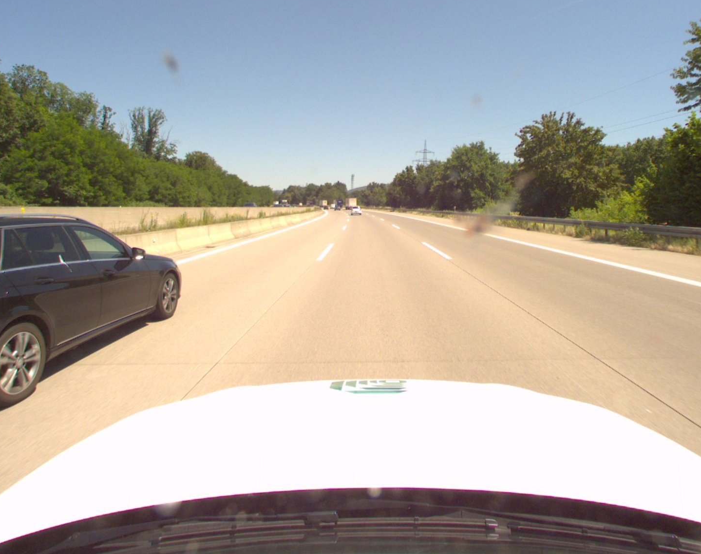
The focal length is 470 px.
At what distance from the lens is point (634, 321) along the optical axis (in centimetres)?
604

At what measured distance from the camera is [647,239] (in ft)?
52.1

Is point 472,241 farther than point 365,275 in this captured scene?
Yes

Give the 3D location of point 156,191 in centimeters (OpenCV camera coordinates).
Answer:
(-3163, -1385, 7692)

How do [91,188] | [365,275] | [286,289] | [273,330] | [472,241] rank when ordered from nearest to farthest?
[273,330] → [286,289] → [365,275] → [472,241] → [91,188]

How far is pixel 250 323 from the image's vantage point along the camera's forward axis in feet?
21.1

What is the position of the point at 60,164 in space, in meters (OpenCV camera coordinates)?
(-28.72, -11.00, 46.45)

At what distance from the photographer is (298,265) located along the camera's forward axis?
1251cm

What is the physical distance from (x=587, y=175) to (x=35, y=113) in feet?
173

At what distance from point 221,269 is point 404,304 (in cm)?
632

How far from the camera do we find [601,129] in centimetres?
3217

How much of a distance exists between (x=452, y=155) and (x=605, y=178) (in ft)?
115

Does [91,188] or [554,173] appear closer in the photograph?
[554,173]

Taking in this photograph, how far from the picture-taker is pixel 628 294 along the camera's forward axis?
25.2ft

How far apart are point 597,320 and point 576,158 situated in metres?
29.9

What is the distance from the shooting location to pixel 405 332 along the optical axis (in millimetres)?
5821

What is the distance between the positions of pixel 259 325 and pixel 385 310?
1.85 m

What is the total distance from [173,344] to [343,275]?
529cm

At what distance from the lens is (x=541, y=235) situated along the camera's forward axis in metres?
22.1

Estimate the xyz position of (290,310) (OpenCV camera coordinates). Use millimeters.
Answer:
(-876, 458, 7173)

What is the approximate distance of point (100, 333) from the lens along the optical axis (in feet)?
16.9

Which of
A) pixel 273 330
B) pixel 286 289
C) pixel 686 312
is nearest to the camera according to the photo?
pixel 273 330

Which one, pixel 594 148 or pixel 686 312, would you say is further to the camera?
pixel 594 148
